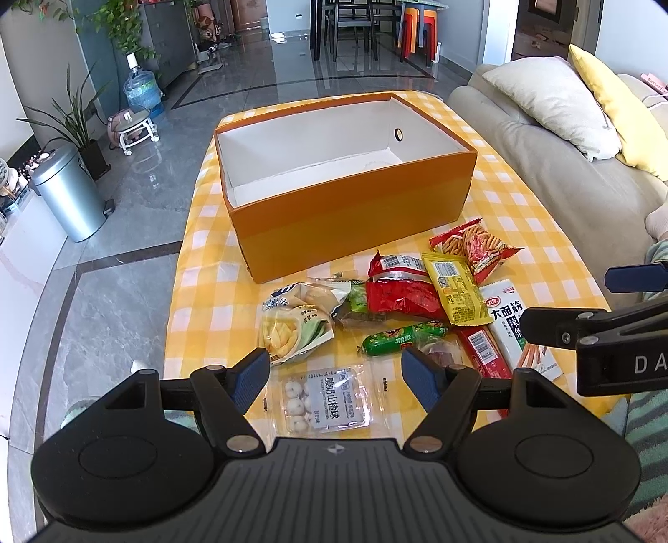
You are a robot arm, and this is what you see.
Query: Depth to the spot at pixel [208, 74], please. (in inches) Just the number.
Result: 96.3
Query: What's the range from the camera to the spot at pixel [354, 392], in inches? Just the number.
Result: 10.4
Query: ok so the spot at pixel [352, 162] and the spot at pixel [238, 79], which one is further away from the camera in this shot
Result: spot at pixel [238, 79]
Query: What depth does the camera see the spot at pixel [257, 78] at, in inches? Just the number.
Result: 84.4
